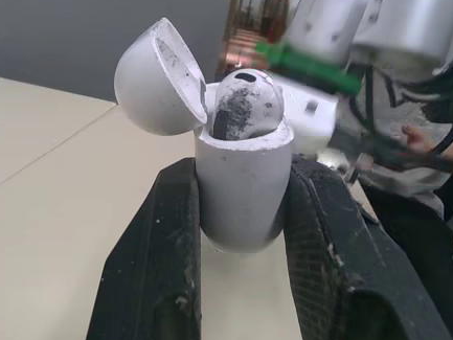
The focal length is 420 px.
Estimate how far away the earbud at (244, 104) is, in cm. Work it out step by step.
True size ≈ 1.4 cm
Edges: (215, 101), (283, 110)
Size in the image = sqrt((283 - 215)^2 + (110 - 101)^2) = 69 px
Depth = focal length * true size / size in the image = 420 * 1.4 / 69 = 8.5 cm
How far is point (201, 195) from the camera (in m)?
0.08
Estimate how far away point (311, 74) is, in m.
0.24
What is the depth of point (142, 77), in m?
0.08
